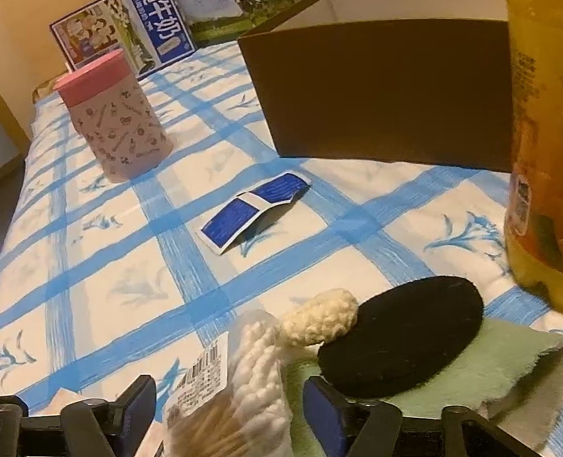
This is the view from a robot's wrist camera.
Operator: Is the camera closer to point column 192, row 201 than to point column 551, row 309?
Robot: No.
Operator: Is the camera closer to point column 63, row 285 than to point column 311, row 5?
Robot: Yes.
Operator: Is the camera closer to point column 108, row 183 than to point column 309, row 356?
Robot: No.
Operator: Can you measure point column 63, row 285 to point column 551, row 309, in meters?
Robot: Around 0.36 metres.
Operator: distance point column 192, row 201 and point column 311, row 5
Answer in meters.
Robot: Around 0.28 metres.
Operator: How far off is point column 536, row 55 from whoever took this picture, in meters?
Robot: Around 0.13 metres.
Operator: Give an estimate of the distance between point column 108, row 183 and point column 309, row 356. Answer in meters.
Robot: Around 0.36 metres.
